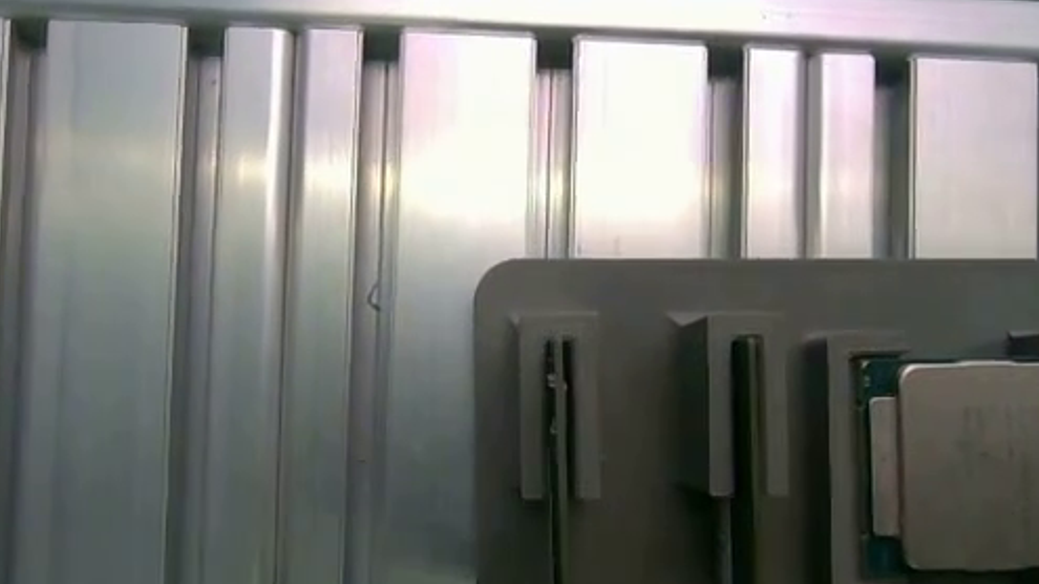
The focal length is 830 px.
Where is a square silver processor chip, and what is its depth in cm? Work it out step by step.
Position in the image: (989, 442)
Edge pixels: (988, 362), (988, 570)
Apparent size = 570 - 362 = 208 px
True size ≈ 4.3 cm
Distance from the camera = focal length · true size / apparent size = 830 · 4.3 / 208 = 17.2 cm
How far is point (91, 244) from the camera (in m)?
0.18
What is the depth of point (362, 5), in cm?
18.9
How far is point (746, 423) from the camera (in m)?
0.16
